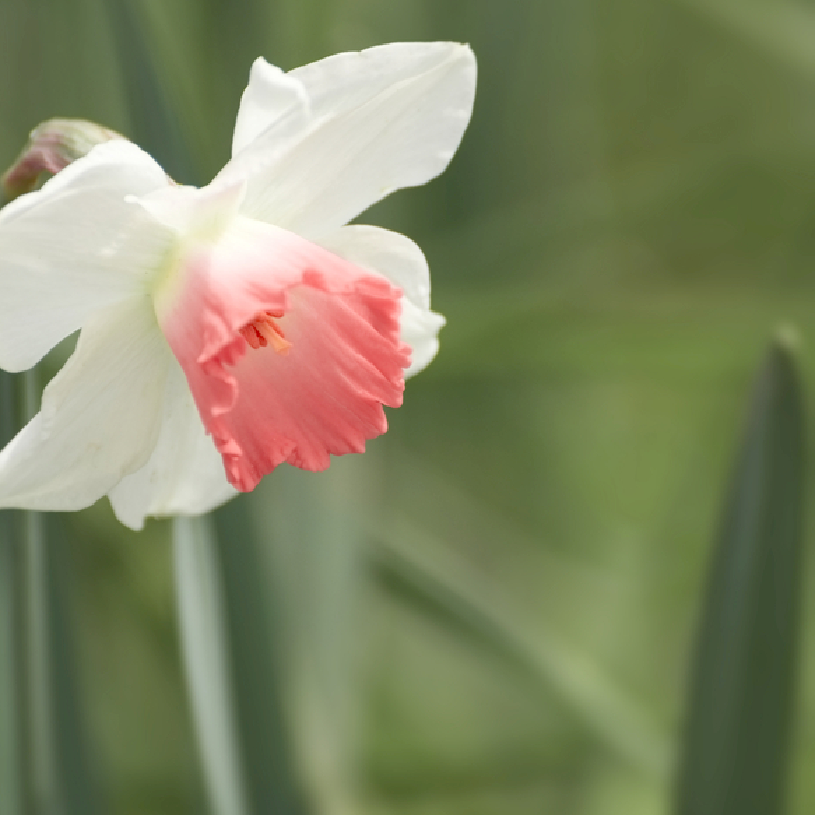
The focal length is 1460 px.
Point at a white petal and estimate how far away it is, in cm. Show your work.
Pixel: (357, 134)
Endpoints: (242, 206), (474, 60)
Span in pixels = √((474 − 242)² + (206 − 60)²) = 274 px
Actual span ≈ 3.3 cm
Distance = focal length × actual span ÷ span in pixels = 1460 × 3.3 ÷ 274 = 17.6 cm
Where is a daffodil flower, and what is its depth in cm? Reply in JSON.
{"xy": [220, 292], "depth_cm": 16.5}
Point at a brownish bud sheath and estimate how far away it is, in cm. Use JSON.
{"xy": [51, 153], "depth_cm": 16.5}
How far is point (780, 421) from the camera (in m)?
0.214
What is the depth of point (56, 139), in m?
0.166
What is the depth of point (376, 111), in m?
0.172
